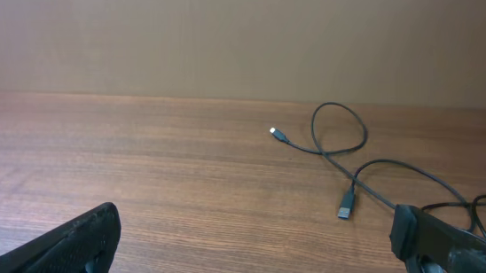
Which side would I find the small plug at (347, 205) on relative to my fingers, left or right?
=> right
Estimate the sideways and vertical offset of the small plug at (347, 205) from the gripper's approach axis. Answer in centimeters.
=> right 10.1, down 16.8
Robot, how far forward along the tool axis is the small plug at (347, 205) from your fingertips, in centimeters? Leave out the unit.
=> 19.1
